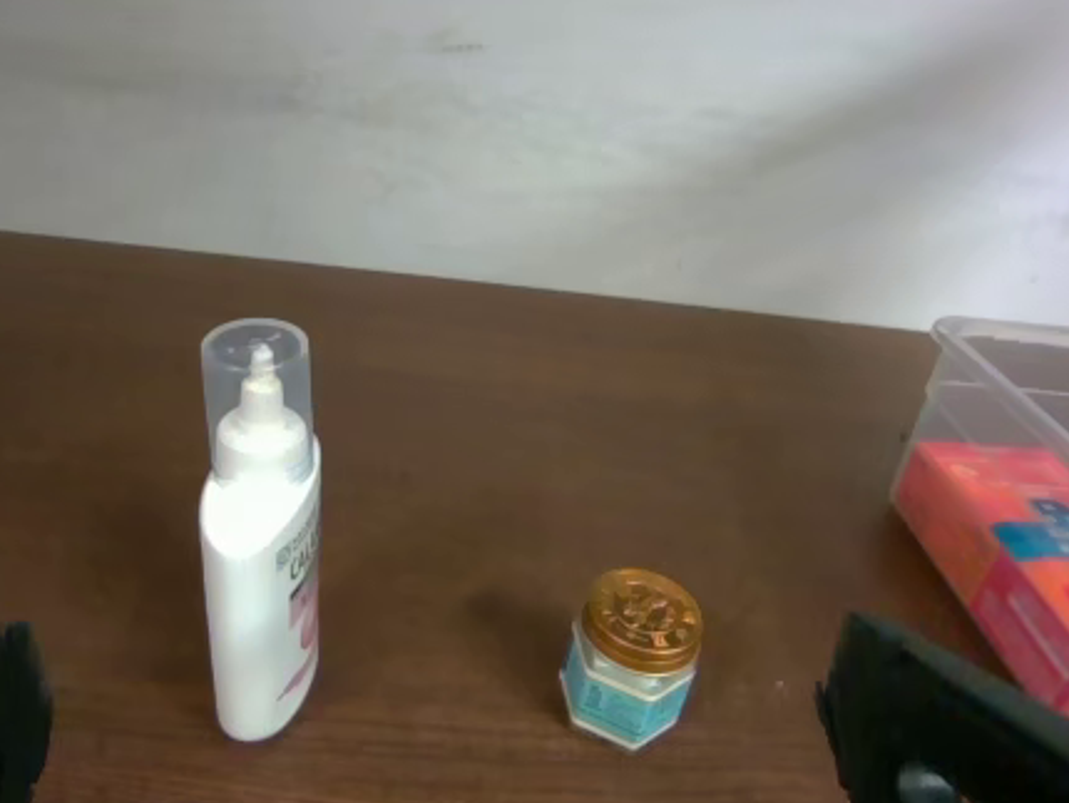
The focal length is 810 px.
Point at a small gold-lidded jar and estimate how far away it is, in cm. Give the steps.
Position in the image: (627, 672)
Edges: (602, 733), (662, 576)
Size in pixels = sqrt((662 - 602)^2 + (733 - 576)^2) = 168 px
Physical size: about 5.9 cm
Distance from the camera = focal length * physical size / size in pixels = 810 * 5.9 / 168 = 28.4 cm
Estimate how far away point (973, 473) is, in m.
0.369
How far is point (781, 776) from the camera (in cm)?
27.8
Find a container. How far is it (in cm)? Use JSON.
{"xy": [1042, 518], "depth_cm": 34.4}
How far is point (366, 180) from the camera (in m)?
0.604
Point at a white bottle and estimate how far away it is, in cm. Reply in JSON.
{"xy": [262, 486], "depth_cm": 22.6}
